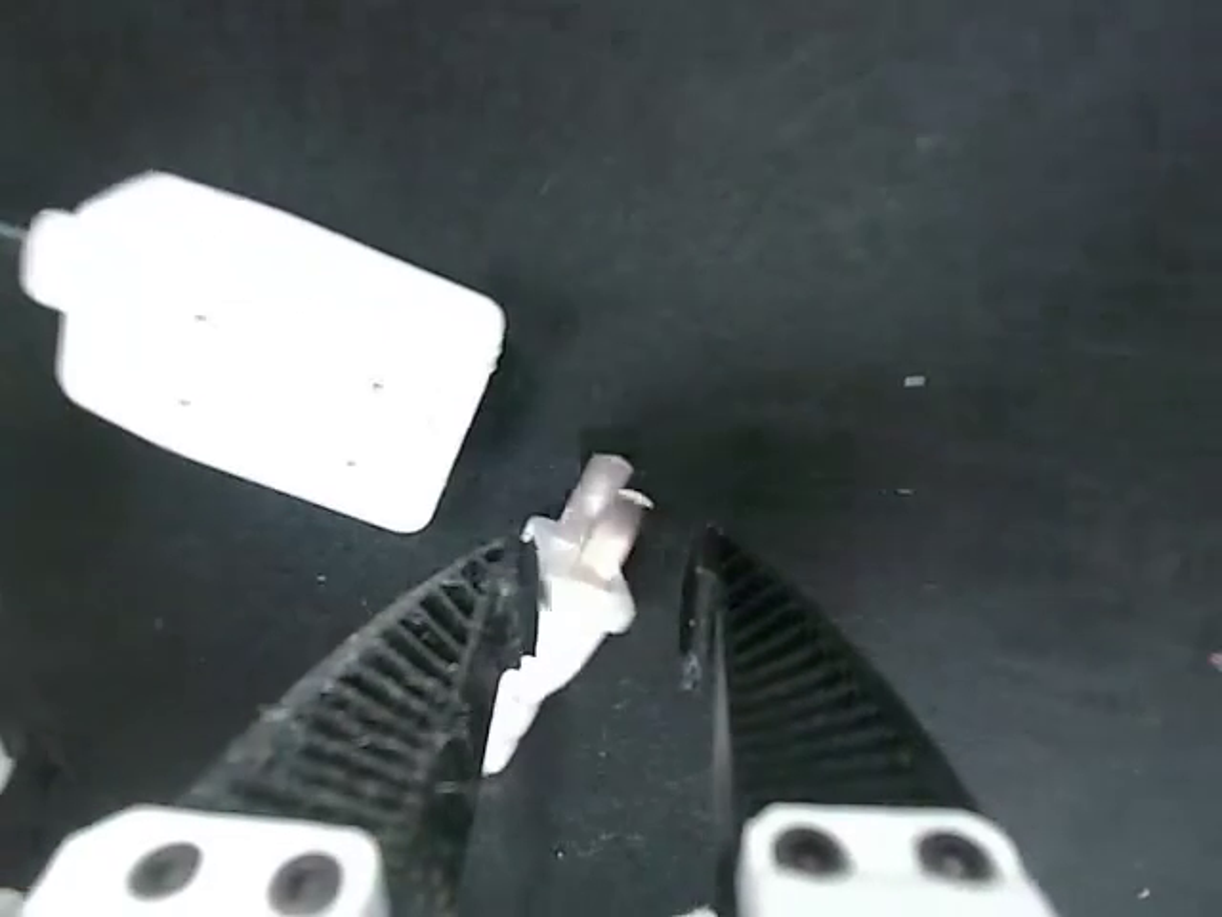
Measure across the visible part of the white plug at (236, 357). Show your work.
Actual span: about 3.4 cm
Opposite edges: (195, 458), (295, 216)
Span in the image = sqrt((295 - 195)^2 + (458 - 216)^2) = 262 px
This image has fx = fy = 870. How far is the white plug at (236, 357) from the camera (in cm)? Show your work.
Depth = focal length * actual span / span in the image = 870 * 3.4 / 262 = 11.3 cm
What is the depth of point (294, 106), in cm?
10.6
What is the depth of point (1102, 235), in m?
0.111
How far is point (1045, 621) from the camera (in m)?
0.145
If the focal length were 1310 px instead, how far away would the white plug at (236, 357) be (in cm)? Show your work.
Depth = focal length * actual span / span in the image = 1310 * 3.4 / 262 = 17.0 cm
